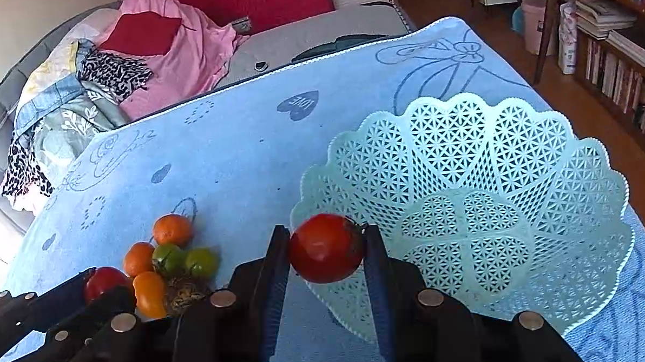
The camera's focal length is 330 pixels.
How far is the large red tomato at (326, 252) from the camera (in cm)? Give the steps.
True size ≈ 2.5 cm
Edges: (326, 213), (326, 282)
Size in pixels = 282 − 213 = 69 px
Depth = focal length × true size ÷ size in pixels = 330 × 2.5 ÷ 69 = 12.0 cm
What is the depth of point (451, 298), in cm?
7.6
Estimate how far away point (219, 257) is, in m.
0.285
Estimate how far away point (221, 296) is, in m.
0.077
